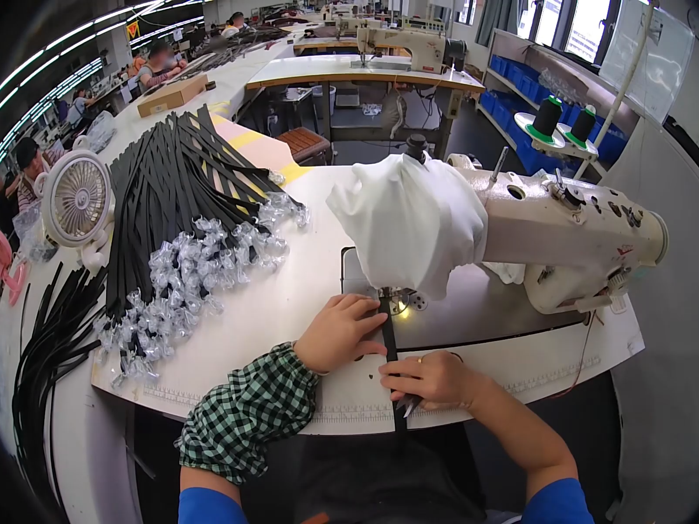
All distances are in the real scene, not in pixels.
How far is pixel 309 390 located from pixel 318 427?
0.061 m

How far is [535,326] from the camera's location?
38.3cm

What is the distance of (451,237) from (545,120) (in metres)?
0.453

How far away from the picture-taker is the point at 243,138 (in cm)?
69.0

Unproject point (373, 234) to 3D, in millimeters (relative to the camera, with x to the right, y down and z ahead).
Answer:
(21, -24, 232)

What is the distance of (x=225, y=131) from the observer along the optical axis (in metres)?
0.736

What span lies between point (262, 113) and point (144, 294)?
2.052 meters

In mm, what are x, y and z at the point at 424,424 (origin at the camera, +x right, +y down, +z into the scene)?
(97, 218, 302)

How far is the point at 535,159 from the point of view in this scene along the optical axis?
1547 millimetres

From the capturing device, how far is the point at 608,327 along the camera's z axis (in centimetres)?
35.6

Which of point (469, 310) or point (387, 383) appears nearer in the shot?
point (387, 383)

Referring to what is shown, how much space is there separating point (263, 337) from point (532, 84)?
2.449 metres

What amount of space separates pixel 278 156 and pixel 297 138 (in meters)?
0.601

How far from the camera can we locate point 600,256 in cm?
24.7

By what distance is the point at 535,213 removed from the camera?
0.705ft

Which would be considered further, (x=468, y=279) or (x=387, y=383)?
(x=468, y=279)

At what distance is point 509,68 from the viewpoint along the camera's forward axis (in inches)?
69.43

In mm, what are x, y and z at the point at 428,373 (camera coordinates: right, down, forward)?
(90, 131, 285)

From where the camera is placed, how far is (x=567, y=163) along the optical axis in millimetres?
1421

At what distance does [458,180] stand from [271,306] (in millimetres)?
311
